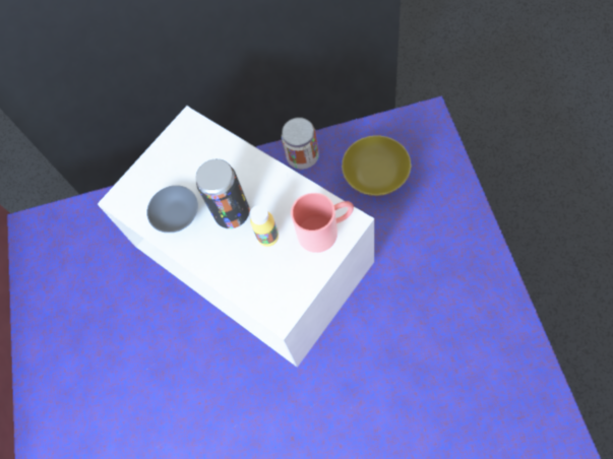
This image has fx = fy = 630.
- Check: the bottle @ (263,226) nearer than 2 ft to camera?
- No
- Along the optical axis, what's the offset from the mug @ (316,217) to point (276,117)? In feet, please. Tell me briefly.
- About 2.8 ft.
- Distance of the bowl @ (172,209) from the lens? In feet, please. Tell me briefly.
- About 4.0 ft.
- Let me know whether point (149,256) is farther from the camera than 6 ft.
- No
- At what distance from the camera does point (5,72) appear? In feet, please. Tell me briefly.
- Looks like 5.1 ft.
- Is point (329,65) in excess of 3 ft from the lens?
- Yes
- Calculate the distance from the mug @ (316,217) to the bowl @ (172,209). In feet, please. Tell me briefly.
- Estimated: 0.9 ft.
